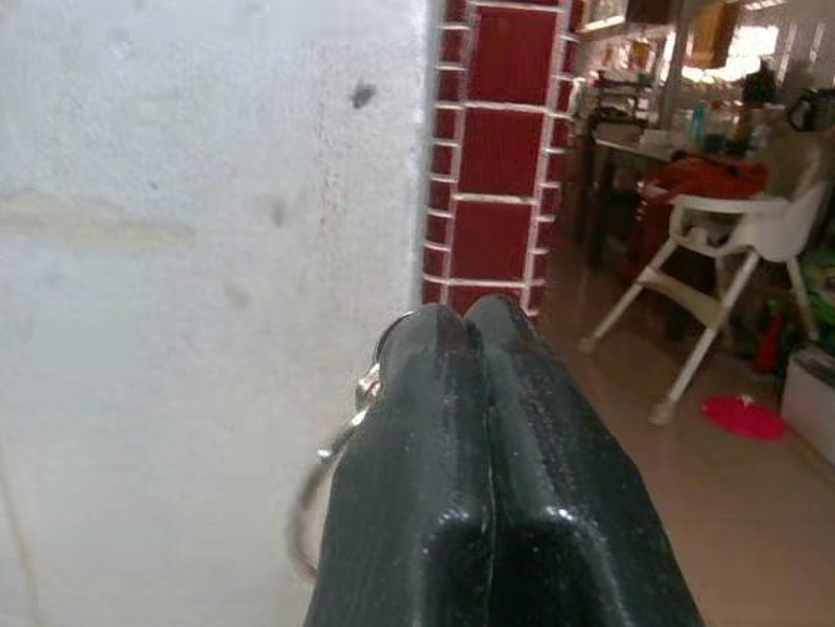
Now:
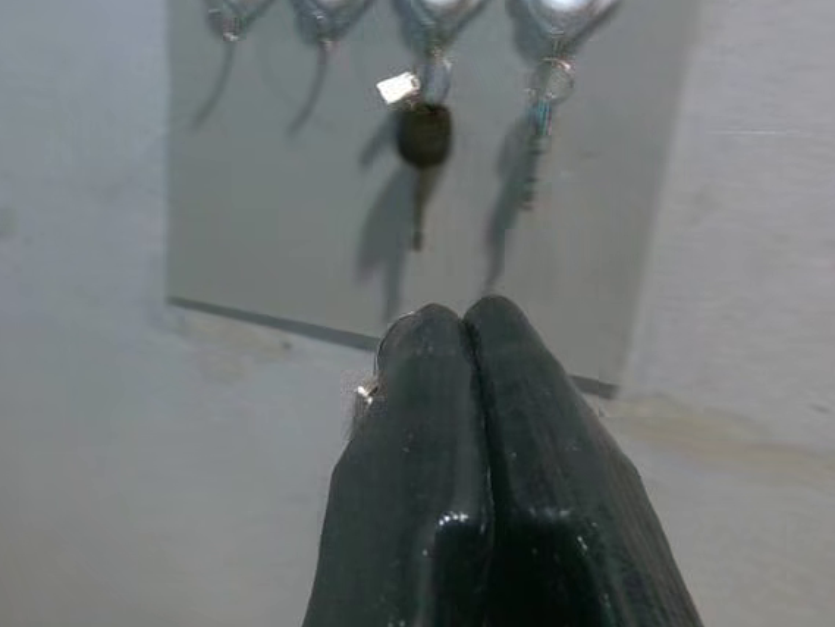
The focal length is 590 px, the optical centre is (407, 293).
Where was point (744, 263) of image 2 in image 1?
[58, 58]
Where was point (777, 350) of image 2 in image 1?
[107, 136]
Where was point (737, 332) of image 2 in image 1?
[72, 123]
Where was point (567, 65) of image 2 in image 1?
out of view
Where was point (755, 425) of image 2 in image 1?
[111, 205]
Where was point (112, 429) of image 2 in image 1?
out of view
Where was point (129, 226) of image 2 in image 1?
out of view
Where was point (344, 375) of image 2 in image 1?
out of view
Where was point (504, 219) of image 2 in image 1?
out of view
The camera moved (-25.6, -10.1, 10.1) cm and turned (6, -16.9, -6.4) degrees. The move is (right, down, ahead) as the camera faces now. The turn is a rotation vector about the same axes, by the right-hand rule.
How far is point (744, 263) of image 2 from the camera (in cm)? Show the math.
In image 1: (58, 58)
Lens distortion: small
With the camera's turn undone = (58, 58) rotated by (-6, 16.9, 6.4) degrees = (291, 125)
Parallax in x = 291 - 744 = -453 px
Pixels from centre = 291 - 407 = -116 px
Depth = (focal length · move right - pixels from centre · move ahead) / parallax = (590 · (-25.6) - (-116) · 10.1) / (-453) = (-15104 - (-1171.6)) / (-453) = -13932.4 / (-453) = 30.8 cm
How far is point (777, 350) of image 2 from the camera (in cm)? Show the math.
In image 1: (107, 136)
Lens distortion: small
With the camera's turn undone = (107, 136) rotated by (-6, 16.9, 6.4) degrees = (320, 192)
Parallax in x = 320 - 777 = -457 px
Pixels from centre = 320 - 407 = -87 px
Depth = (focal length · move right - pixels from centre · move ahead) / parallax = (590 · (-25.6) - (-87) · 10.1) / (-457) = (-15104 - (-878.7)) / (-457) = -14225.3 / (-457) = 31.1 cm
